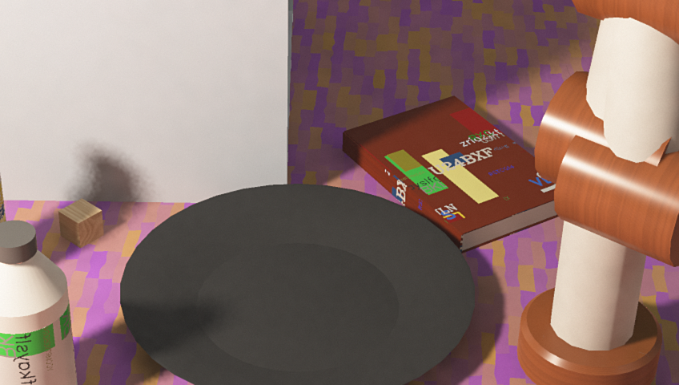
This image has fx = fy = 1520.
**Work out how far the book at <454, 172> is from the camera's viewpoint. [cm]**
126.5 cm

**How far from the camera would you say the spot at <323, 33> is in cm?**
149.4 cm

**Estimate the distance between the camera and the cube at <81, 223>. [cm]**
118.8 cm

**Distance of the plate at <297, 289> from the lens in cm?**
115.6 cm

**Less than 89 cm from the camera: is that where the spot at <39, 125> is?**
No

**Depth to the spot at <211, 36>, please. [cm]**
116.5 cm

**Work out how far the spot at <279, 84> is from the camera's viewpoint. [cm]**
119.0 cm

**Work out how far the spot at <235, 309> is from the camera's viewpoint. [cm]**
113.6 cm

